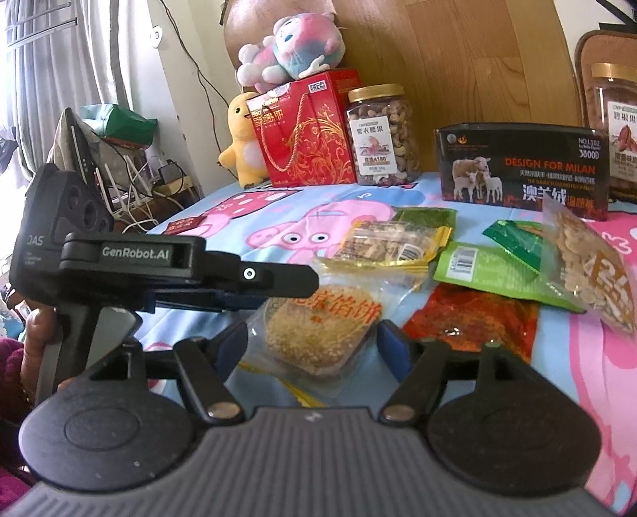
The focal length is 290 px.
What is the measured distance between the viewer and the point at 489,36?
31.8 cm

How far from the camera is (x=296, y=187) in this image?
0.56 metres

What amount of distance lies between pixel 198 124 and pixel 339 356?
2.860 ft

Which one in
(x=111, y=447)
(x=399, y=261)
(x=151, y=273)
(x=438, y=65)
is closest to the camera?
(x=111, y=447)

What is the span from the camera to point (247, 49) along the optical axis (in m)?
0.51

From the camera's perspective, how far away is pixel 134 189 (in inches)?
30.66

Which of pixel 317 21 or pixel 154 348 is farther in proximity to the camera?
pixel 317 21

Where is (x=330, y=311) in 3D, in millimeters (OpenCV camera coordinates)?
(12, 35, 178)

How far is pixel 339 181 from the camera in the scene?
0.52 metres

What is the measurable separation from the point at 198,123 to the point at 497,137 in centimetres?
82.2

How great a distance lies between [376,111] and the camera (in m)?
0.40

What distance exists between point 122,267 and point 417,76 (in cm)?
55.1

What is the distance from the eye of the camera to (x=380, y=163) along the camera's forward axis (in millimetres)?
435

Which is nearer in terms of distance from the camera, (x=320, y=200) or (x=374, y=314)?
(x=374, y=314)

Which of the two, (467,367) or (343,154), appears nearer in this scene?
(467,367)

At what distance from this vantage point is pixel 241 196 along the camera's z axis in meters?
0.62

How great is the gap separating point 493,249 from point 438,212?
0.09 m

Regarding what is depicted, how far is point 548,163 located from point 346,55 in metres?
0.46

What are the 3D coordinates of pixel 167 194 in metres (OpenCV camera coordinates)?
(-0.420, -0.178, 0.794)

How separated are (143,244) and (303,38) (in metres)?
0.50

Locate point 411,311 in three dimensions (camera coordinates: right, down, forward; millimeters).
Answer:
(64, 36, 179)

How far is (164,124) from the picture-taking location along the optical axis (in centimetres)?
82.0

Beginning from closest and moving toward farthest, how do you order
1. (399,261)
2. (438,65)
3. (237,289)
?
(237,289) < (399,261) < (438,65)
